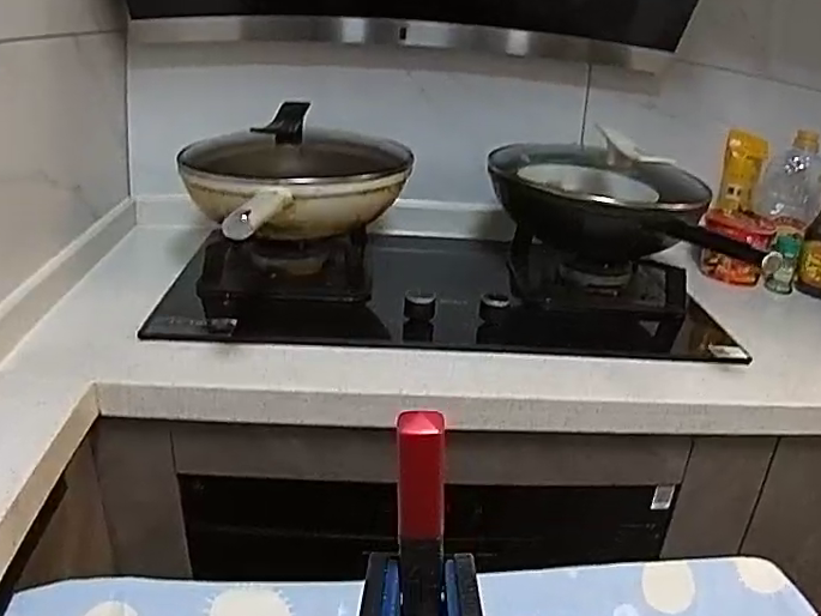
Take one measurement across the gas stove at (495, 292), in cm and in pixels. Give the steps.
Physical size: about 71.5 cm
Endpoints: (176, 279), (693, 301)
Size in the image = sqrt((693 - 176)^2 + (301 - 279)^2) = 517 px
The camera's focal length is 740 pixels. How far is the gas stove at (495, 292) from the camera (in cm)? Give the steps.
Distance from the camera = focal length * physical size / size in the image = 740 * 71.5 / 517 = 102.3 cm
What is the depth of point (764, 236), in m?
1.12
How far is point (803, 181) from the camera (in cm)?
117.2
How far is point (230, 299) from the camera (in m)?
0.92
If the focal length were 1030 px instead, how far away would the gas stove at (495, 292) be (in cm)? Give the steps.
Distance from the camera = focal length * physical size / size in the image = 1030 * 71.5 / 517 = 142.4 cm
